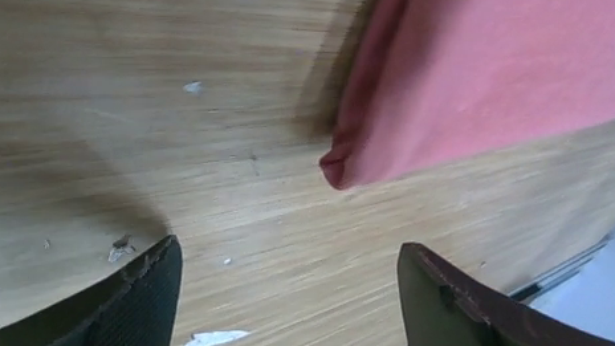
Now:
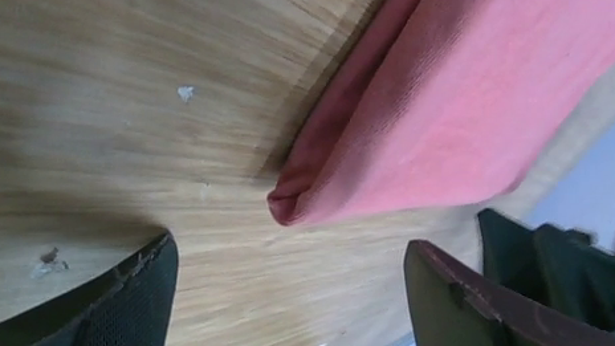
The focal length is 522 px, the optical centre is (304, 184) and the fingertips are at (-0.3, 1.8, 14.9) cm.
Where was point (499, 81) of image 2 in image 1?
out of view
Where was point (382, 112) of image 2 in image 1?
[409, 66]
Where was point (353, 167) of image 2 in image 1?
[392, 127]
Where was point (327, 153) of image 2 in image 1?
[363, 116]
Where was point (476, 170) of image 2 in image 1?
[585, 92]
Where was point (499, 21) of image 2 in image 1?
out of view
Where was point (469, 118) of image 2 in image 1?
[550, 42]
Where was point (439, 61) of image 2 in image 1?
[460, 1]
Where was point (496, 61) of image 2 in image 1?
out of view
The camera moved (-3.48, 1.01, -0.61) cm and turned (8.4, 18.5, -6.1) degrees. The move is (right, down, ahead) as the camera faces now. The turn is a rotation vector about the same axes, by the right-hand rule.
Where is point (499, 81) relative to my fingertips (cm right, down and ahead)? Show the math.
Match in image 1: out of view, so can't triangulate
Estimated depth ≈ 18.6 cm
Right of the camera = (x - centre x) · depth / focal length = (499 - 304) · 18.6 / 522 = 6.9 cm
Down from the camera = (y - centre y) · depth / focal length = (81 - 184) · 18.6 / 522 = -3.7 cm
Offset = (right, down, depth) - fingertips = (6.9, -3.7, 18.6) - (-0.3, 1.8, 14.9) = (7.2, -5.5, 3.7) cm
Between the fingers? no
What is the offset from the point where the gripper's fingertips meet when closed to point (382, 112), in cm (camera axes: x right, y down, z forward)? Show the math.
Match in image 1: (409, 66)
Lens distortion: small
With the camera's turn undone = (409, 66) rotated by (-8.4, -18.5, 6.1) degrees = (246, 148)
Parallax in x = 246 - 382 = -136 px
Pixels from centre = 246 - 304 = -58 px
Depth = (focal length · move right - pixels from centre · move ahead) / parallax = (522 · (-3.48) - (-58) · (-0.61)) / (-136) = (-1816.56 - 35.38) / (-136) = -1851.94 / (-136) = 13.6 cm
Right of the camera = (x - centre x) · depth / focal length = (382 - 304) · 13.6 / 522 = 2.0 cm
Down from the camera = (y - centre y) · depth / focal length = (112 - 184) · 13.6 / 522 = -1.9 cm
Offset = (right, down, depth) - fingertips = (2.0, -1.9, 13.6) - (-0.3, 1.8, 14.9) = (2.3, -3.7, -1.3) cm
Between the fingers? no
